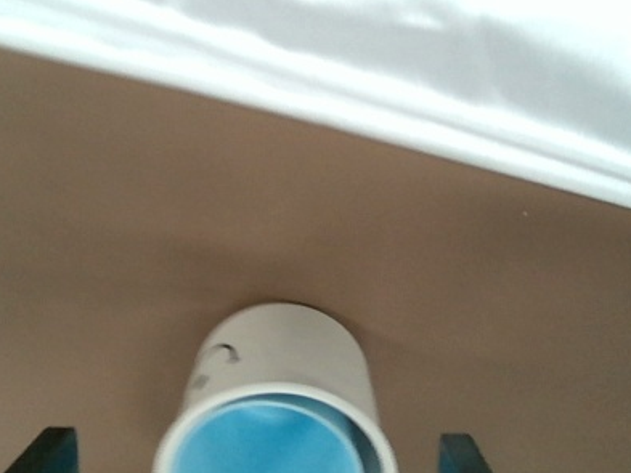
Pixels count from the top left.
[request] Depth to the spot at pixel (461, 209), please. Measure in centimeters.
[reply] 28.7 cm
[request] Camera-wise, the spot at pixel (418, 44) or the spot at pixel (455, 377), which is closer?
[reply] the spot at pixel (418, 44)
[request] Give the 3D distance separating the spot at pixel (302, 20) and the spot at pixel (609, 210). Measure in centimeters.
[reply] 16.4 cm
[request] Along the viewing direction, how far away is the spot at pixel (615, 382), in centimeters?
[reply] 31.8 cm
